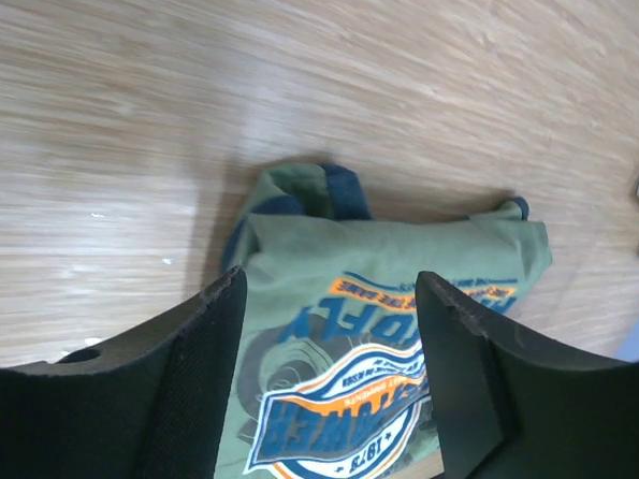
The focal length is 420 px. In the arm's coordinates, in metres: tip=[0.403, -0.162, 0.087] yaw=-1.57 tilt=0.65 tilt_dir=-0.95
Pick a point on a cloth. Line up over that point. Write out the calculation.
Cloth: pixel (329, 401)
Spot straight below the gripper: (286, 228)
Gap right in the picture ≈ 0.020 m
Gap up in the picture ≈ -0.124 m
Picture right, in the arm's axes = (cos(yaw), sin(yaw)) = (cos(-1.57), sin(-1.57)) = (0.001, -1.000)
Picture up, in the arm's axes = (-sin(yaw), cos(yaw)) = (1.000, 0.001)
Move = gap right × picture right + gap up × picture up = 0.020 × (0.001, -1.000) + (-0.124) × (1.000, 0.001) = (-0.124, -0.020) m
Target = tip + move = (0.403, -0.162) + (-0.124, -0.020) = (0.279, -0.182) m
Distance to move = √((-0.124)² + (-0.020)²) = 0.126 m
Lined up before the move (within 0.02 m)? 0.126 ≥ 0.02, so no
